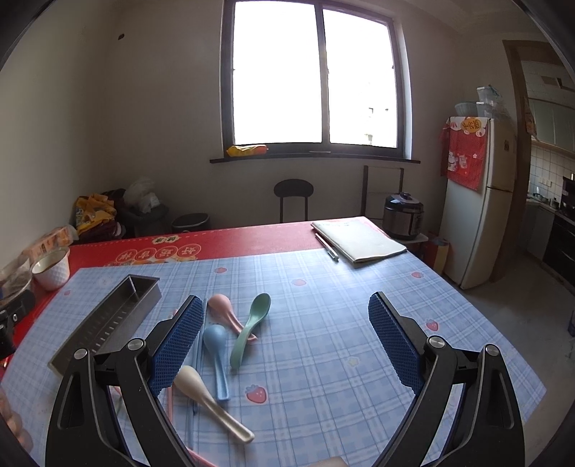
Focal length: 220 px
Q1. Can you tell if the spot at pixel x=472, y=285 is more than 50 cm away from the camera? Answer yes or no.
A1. yes

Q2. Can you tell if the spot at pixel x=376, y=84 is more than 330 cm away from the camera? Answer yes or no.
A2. no

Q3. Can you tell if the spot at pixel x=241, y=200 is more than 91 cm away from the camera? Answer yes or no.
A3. yes

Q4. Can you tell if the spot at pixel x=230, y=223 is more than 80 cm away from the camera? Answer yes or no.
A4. yes

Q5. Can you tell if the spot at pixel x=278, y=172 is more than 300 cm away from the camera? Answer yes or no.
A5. no

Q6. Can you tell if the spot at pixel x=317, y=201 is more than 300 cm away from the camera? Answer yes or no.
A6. no

